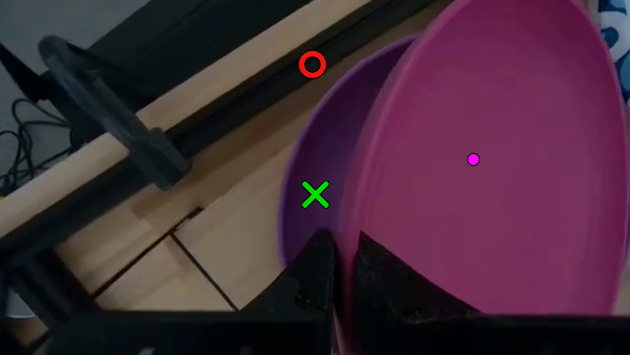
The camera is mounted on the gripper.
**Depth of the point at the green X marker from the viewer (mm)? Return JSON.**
{"answer_mm": 171}

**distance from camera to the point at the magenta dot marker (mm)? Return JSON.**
{"answer_mm": 145}

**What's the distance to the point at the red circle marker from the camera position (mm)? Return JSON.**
{"answer_mm": 220}

